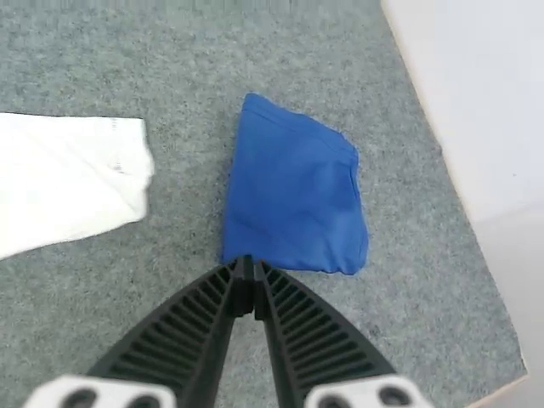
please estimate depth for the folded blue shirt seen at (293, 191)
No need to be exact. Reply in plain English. Maybe 15 in.
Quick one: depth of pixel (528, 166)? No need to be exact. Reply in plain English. Depth: 17 in.
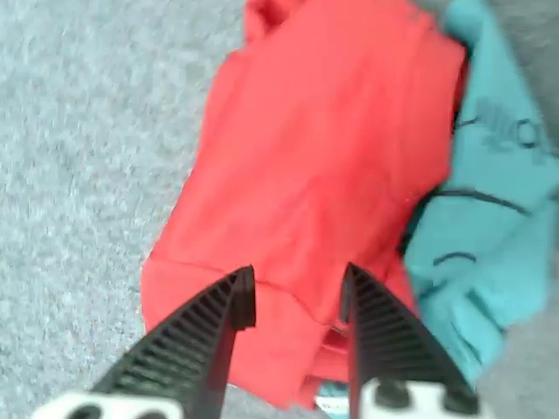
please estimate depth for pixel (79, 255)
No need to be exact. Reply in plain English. Maybe 11 in.
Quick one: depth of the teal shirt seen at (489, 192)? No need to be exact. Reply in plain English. Depth: 7 in.
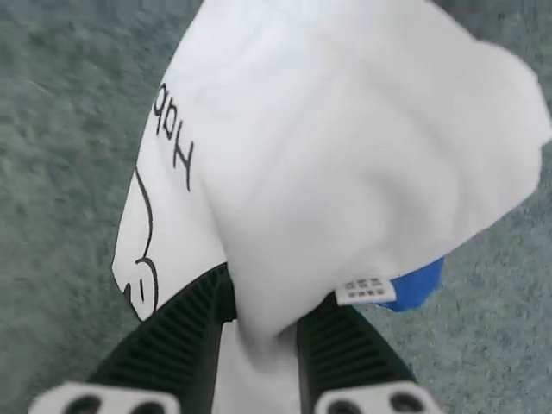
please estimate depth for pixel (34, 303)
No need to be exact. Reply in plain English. Maybe 9 in.
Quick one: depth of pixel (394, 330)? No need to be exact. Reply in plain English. Depth: 11 in.
